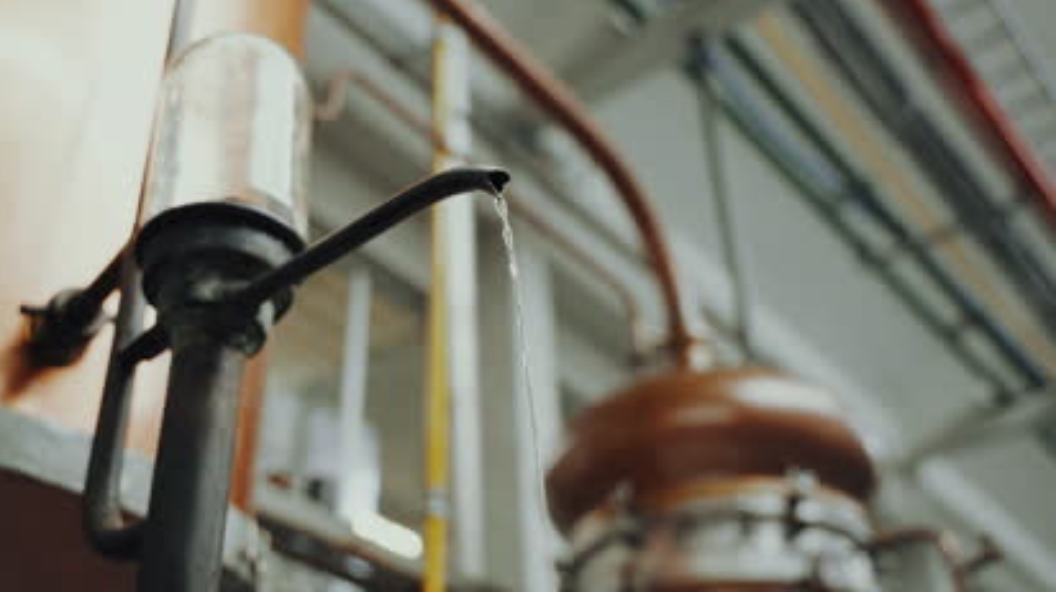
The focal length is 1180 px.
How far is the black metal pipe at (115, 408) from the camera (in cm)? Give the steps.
Opposite edges: (124, 259), (120, 560)
True size ≈ 12.5 cm
Size in the image = sqrt((124 - 120)^2 + (560 - 259)^2) = 301 px
Depth = focal length * true size / size in the image = 1180 * 12.5 / 301 = 49.0 cm
